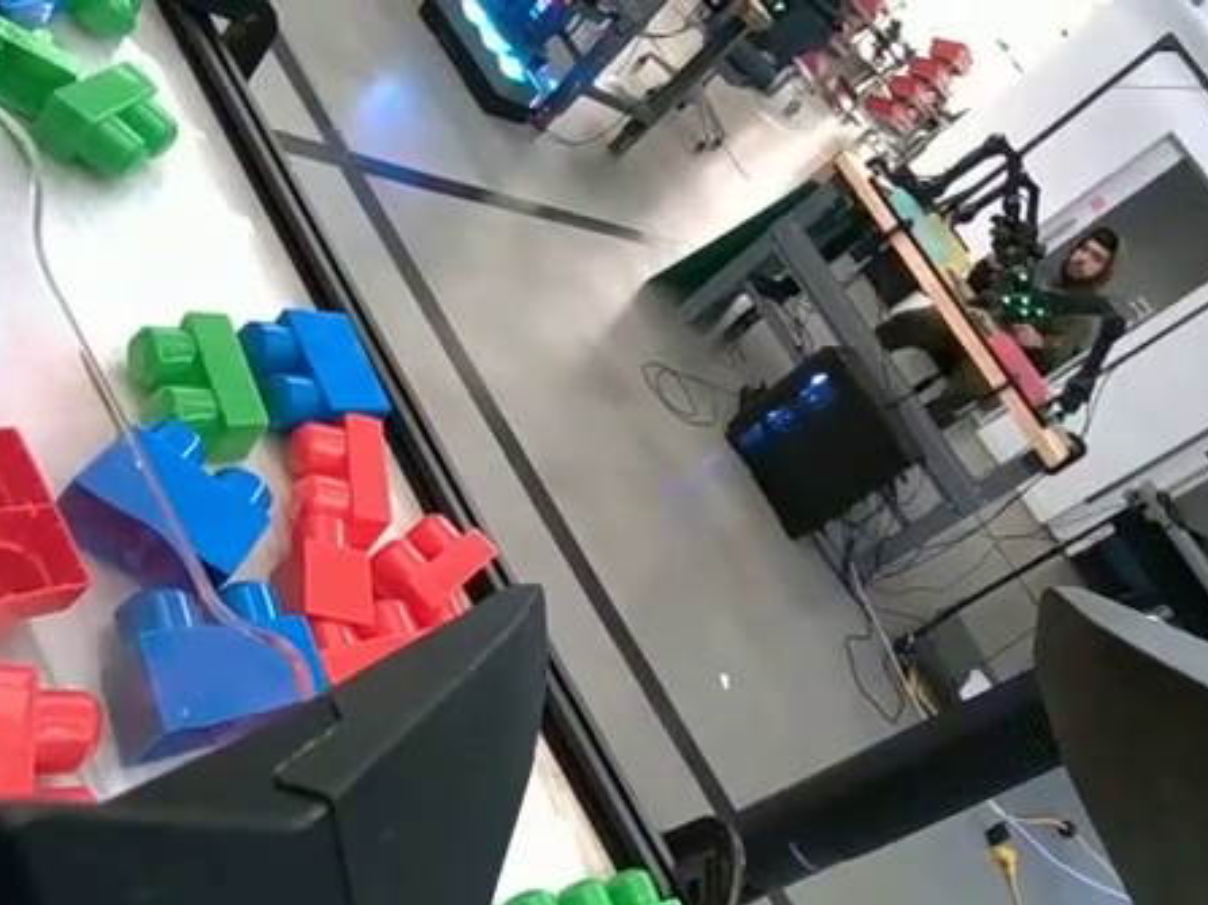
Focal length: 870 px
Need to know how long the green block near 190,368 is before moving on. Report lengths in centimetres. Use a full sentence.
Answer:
Along its longest axis, the green block near 190,368 measures 6.6 centimeters.
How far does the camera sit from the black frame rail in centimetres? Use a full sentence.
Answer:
The camera depth at the black frame rail is 46.4 centimeters.
